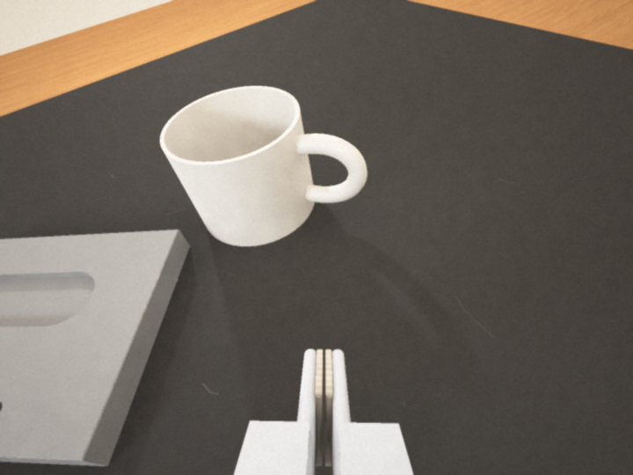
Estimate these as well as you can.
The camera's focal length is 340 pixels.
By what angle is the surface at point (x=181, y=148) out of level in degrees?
90
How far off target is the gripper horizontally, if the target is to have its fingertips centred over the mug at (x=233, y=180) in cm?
13.4
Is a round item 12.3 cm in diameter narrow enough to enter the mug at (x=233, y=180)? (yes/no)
no
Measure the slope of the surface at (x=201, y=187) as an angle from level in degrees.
90
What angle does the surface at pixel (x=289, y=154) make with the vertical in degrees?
0
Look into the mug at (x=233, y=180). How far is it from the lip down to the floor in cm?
5.6
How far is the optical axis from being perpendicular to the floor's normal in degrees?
49
